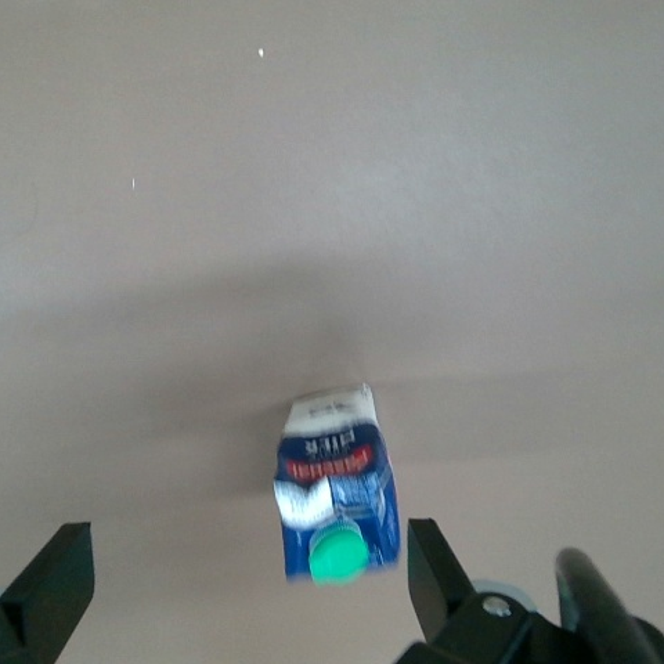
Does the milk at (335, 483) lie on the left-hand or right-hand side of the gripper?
right
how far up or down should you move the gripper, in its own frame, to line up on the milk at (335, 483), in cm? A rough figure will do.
5 cm down
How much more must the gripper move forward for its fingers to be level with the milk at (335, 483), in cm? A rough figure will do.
about 15 cm
